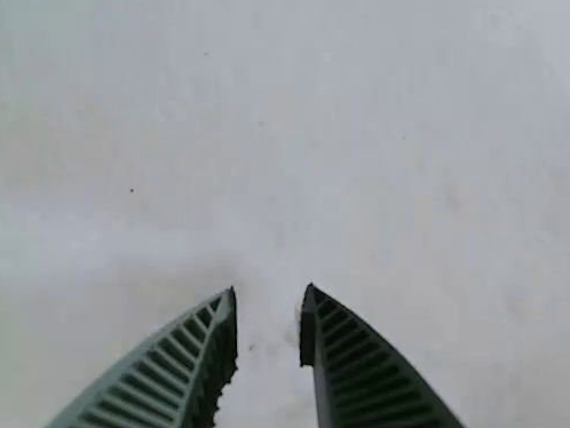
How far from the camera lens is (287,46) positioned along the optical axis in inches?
6.51

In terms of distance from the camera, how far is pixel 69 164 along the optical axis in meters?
0.165

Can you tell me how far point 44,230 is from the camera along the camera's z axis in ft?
0.557

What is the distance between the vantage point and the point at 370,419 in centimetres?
8.9

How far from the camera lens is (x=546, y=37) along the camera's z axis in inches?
6.77

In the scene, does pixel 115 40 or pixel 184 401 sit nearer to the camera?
pixel 184 401

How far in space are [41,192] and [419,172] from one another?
12.6 cm

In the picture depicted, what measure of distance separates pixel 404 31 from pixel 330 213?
63 mm

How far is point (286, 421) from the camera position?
196 mm

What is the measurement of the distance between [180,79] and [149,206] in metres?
0.043

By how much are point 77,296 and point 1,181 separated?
0.150 feet

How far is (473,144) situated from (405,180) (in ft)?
0.082

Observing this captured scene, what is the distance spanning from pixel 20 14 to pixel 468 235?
16.3 cm

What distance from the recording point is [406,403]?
92 millimetres

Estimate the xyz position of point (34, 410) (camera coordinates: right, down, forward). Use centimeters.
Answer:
(-9.1, 7.1, 18.6)

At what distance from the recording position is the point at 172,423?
0.283 ft

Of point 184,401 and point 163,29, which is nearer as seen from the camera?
point 184,401

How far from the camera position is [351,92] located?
0.171 meters

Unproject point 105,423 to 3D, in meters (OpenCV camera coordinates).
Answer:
(-0.029, 0.034, 0.084)

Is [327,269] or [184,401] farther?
[327,269]

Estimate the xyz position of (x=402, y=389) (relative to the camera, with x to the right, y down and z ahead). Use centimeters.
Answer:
(2.1, 3.1, 9.5)
